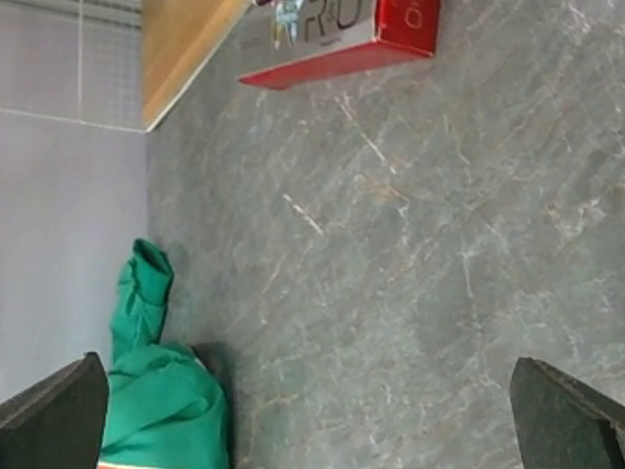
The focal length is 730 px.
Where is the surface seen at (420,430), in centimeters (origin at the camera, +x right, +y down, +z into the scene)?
(5.9, 10.8, 39.1)

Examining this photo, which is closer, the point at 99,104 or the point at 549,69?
the point at 549,69

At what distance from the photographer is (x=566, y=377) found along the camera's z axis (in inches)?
4.97

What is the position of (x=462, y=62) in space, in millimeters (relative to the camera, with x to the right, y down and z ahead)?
(79, -90, 383)

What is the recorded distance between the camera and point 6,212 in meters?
0.84

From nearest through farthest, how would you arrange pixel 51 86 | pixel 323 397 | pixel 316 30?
pixel 316 30 < pixel 323 397 < pixel 51 86

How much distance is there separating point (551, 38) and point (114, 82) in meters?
0.70

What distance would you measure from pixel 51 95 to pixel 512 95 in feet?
2.25

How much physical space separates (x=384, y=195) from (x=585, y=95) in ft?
0.49

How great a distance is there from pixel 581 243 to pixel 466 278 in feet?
0.24

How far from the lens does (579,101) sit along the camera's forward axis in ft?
1.03

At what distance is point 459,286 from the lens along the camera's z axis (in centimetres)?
37.2

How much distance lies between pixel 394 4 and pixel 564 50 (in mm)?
100

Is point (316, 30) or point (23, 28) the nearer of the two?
point (316, 30)

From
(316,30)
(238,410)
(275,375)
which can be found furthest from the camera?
(238,410)

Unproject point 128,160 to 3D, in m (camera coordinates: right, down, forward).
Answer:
(-0.229, -0.092, 0.915)

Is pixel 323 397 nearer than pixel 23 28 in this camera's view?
Yes

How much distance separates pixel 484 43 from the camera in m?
0.37

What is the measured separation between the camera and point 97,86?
36.08 inches

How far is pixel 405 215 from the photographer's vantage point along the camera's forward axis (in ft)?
1.37

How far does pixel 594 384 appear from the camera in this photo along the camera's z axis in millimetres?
294

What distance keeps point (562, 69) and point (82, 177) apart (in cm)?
68.4

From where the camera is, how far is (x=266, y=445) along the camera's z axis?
0.55 metres
